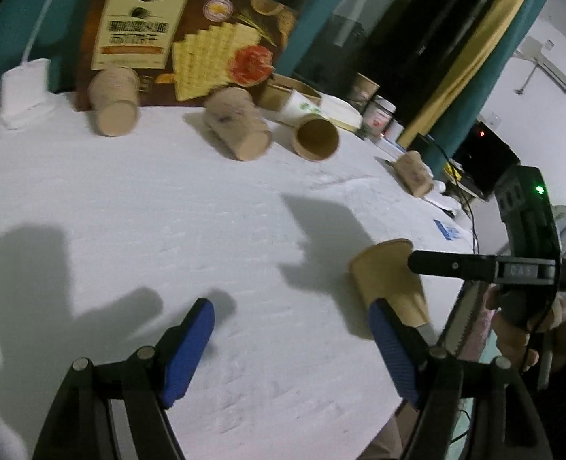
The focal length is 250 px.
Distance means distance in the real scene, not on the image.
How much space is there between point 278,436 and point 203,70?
17.59 inches

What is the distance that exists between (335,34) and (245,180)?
126.2 cm

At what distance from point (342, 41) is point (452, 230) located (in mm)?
1169

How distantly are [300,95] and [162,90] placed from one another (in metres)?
0.242

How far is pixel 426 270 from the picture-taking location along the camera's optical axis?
168 mm

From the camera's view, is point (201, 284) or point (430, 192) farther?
point (430, 192)

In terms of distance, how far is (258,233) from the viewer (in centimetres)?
23.8

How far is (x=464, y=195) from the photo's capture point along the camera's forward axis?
1.338 meters

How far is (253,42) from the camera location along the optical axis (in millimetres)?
314

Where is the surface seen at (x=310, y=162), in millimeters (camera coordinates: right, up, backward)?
(43, 107, -383)

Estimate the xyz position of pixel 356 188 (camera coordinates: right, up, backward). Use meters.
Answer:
(0.119, 0.067, -0.386)

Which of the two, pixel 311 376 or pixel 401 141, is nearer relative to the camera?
pixel 311 376

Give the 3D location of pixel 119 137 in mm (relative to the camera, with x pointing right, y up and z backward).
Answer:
(-201, 115, -243)

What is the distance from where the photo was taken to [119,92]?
8.29 inches

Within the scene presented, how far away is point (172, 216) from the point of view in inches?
8.18

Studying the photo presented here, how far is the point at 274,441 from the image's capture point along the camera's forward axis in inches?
4.65

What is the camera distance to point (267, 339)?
6.73 inches

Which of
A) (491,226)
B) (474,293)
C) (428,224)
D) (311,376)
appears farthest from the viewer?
(491,226)

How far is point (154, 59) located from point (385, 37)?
1187mm

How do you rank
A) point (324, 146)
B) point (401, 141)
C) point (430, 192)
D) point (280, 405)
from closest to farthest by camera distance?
point (280, 405)
point (324, 146)
point (430, 192)
point (401, 141)

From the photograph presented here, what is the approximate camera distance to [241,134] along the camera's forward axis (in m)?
0.277

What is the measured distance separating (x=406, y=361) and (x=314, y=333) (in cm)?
12.9
